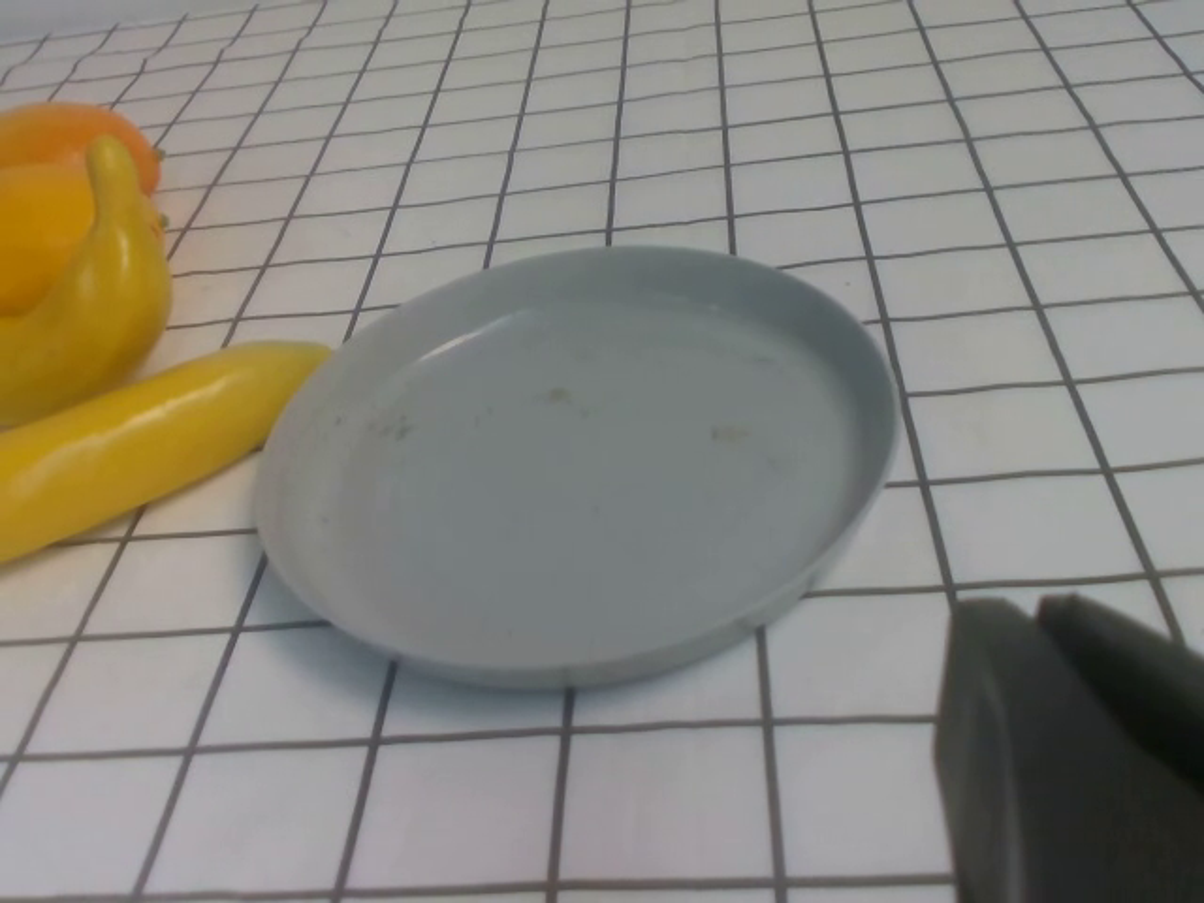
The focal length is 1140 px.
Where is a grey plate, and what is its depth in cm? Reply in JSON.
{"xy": [567, 473], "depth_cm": 35.4}
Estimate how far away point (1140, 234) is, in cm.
41.1
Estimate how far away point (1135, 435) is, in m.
0.333
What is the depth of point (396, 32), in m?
0.702
